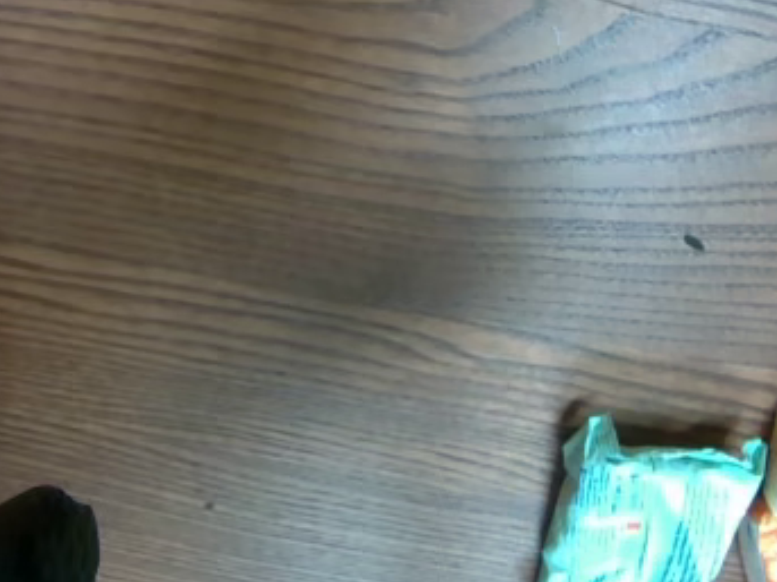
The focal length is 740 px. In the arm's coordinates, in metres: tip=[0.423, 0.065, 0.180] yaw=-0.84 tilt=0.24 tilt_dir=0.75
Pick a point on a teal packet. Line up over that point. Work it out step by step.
Teal packet: pixel (653, 501)
Going straight down, the gripper lands at: (438, 259)
Gap right in the image: about 0.078 m
Gap up in the image: about -0.082 m
Image right, in the arm's axes = (cos(yaw), sin(yaw)) = (cos(-0.84), sin(-0.84)) = (0.667, -0.745)
Image up, in the arm's axes = (-sin(yaw), cos(yaw)) = (0.745, 0.667)
Move = gap right * image right + gap up * image up = 0.078 * (0.667, -0.745) + (-0.082) * (0.745, 0.667) = (-0.009, -0.113) m
Target = tip + move = (0.423, 0.065) + (-0.009, -0.113) = (0.414, -0.048) m
Length of the move = sqrt((-0.009)^2 + (-0.113)^2) = 0.113 m
Lined up before the move (within 0.02 m)? 0.113 >= 0.02, so no
